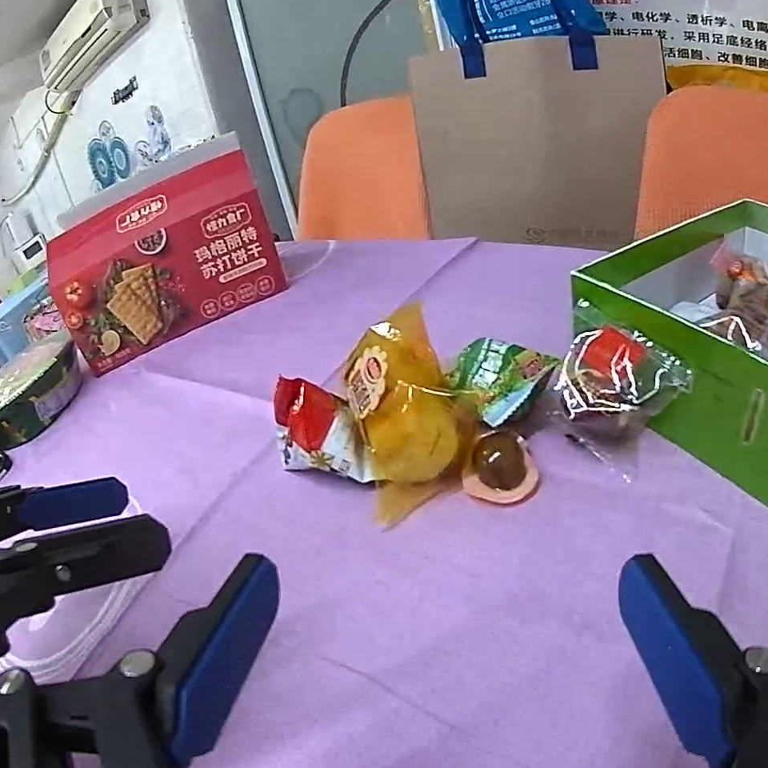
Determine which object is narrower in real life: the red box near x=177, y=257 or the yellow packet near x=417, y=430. the yellow packet
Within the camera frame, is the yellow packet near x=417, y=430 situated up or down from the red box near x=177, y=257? down
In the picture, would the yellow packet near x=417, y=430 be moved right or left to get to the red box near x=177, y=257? left
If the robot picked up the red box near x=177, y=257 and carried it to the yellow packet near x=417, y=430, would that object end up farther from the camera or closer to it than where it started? closer
